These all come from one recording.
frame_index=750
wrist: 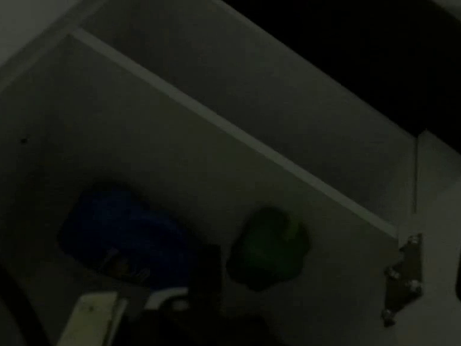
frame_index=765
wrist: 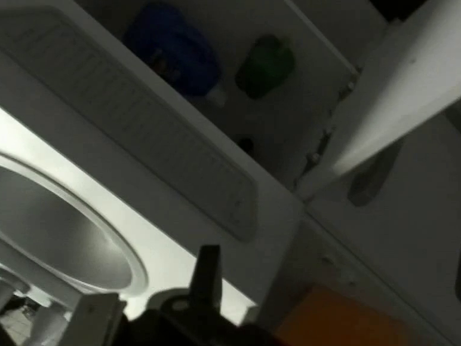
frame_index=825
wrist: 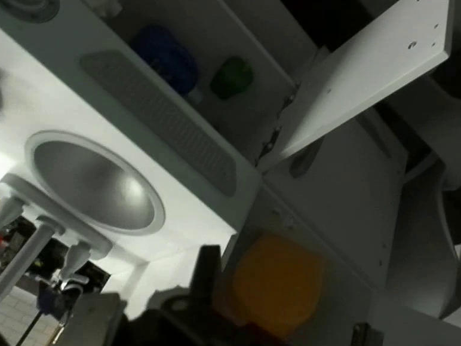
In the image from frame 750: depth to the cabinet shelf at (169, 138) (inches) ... 11
